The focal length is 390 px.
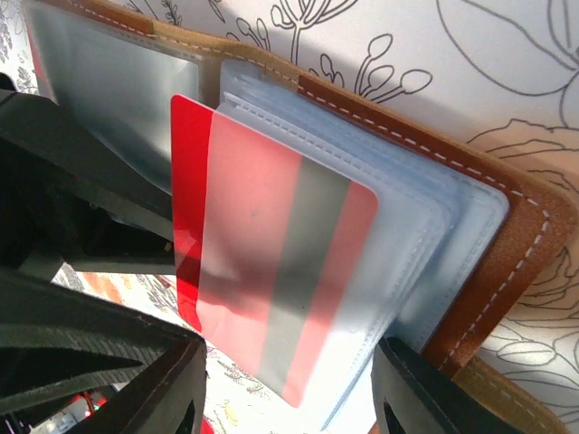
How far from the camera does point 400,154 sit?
0.071 metres

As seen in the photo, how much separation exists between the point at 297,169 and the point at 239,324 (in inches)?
2.31

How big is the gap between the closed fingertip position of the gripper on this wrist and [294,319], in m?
0.010

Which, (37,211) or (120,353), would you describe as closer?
(120,353)

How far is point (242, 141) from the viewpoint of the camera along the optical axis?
83mm

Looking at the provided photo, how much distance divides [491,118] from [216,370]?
0.548 feet

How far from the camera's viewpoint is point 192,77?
0.088m

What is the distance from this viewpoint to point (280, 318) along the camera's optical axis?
0.338 ft

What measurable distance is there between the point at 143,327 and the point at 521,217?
0.269 feet

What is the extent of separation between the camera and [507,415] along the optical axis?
0.265 feet

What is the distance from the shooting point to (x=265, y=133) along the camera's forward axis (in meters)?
0.079

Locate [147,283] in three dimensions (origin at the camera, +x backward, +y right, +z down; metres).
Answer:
(-0.206, -0.076, 0.035)

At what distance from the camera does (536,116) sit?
6.0 cm

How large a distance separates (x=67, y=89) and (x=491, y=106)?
115 millimetres

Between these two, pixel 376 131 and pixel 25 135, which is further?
pixel 25 135

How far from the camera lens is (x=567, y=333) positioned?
0.069 meters

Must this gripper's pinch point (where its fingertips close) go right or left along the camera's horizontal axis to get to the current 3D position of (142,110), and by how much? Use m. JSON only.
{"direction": "left", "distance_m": 0.041}

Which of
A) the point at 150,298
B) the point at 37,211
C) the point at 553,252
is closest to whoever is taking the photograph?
the point at 553,252

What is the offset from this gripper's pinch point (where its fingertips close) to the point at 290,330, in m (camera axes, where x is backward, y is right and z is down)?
(-0.008, -0.001, -0.005)

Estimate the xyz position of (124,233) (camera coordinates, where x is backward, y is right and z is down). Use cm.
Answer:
(-14.2, -6.1, 0.6)

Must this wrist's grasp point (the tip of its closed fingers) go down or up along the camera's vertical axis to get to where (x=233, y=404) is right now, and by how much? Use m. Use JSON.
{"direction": "down", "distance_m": 0.058}

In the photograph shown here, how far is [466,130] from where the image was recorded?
0.068m

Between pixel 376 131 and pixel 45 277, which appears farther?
pixel 45 277

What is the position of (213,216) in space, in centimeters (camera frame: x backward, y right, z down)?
(-10.0, -1.9, 0.0)

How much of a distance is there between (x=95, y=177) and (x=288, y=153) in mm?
63

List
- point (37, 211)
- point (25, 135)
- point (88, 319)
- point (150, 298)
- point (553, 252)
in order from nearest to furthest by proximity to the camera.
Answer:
1. point (553, 252)
2. point (88, 319)
3. point (25, 135)
4. point (37, 211)
5. point (150, 298)

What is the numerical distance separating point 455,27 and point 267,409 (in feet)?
0.515
